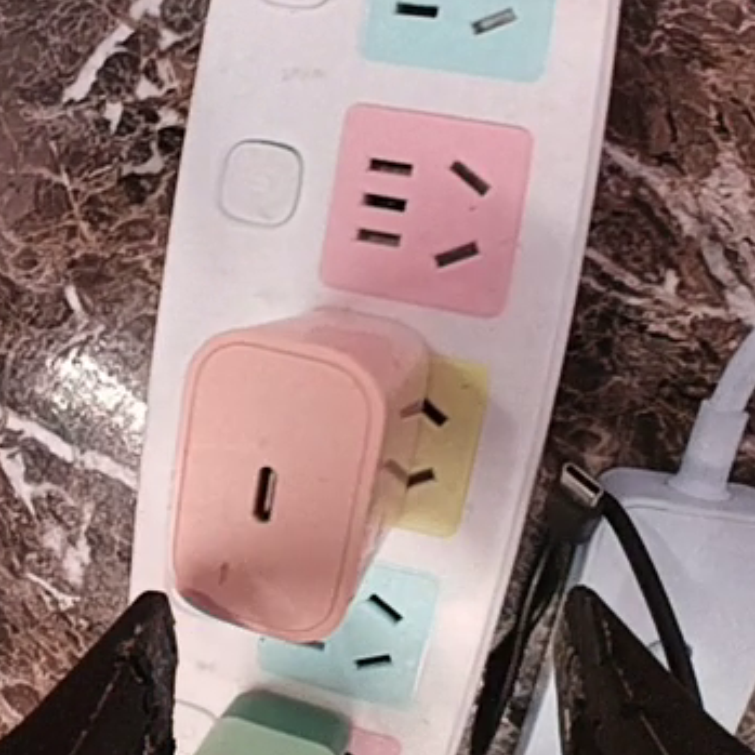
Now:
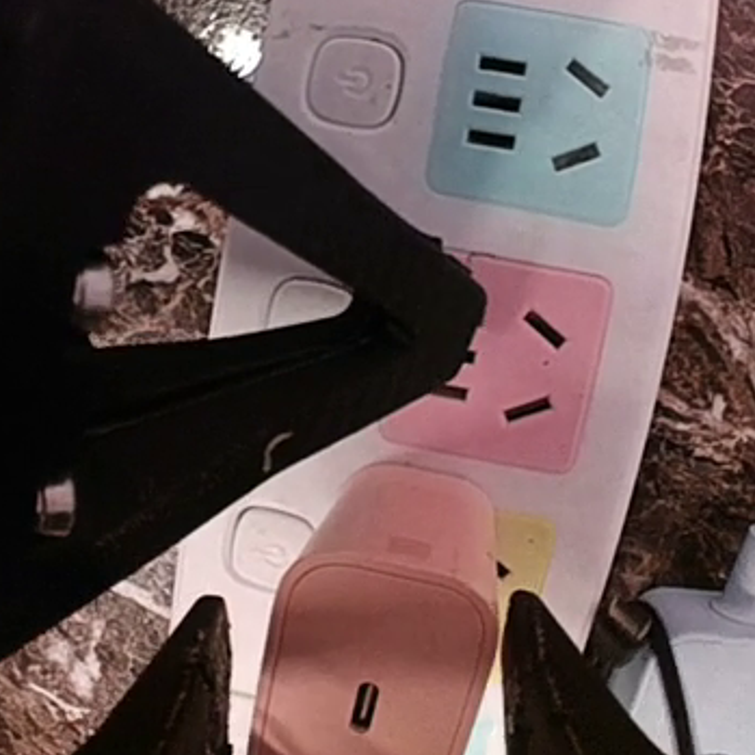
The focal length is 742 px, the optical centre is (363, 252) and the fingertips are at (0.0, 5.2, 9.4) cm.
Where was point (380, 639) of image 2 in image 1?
[277, 416]
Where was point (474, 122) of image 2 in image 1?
out of view
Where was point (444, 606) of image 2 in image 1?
[332, 381]
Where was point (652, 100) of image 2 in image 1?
out of view
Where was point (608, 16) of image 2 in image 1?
out of view
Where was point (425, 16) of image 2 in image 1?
out of view
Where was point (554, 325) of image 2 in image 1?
[479, 174]
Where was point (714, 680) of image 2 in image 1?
[663, 550]
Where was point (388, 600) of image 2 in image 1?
[282, 376]
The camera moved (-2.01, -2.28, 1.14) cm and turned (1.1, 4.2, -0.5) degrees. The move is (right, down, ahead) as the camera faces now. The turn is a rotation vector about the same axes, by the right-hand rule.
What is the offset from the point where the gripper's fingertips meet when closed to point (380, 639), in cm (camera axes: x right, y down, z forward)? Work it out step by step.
Match in image 1: (277, 416)
Lens distortion: too large to triangulate
Depth by eye ≈ 7.9 cm
Right of the camera ≈ 0.2 cm
Down from the camera ≈ 4.6 cm
From the fingertips = (right, down, depth) - fingertips = (0.2, 4.6, 7.9) - (0.0, 5.2, 9.4) = (0.2, -0.6, -1.5) cm
Is that point where the fingertips would close? maybe
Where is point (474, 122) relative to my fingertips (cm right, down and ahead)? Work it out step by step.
Match in image 1: out of view, so can't triangulate
Depth by eye ≈ 11.9 cm
Right of the camera = (x - centre x) * depth / focal length = (474 - 363) * 11.9 / 742 = 1.8 cm
Down from the camera = (y - centre y) * depth / focal length = (122 - 252) * 11.9 / 742 = -2.1 cm
From the fingertips = (right, down, depth) - fingertips = (1.8, -2.1, 11.9) - (0.0, 5.2, 9.4) = (1.8, -7.3, 2.5) cm
Is that point where the fingertips would close? no
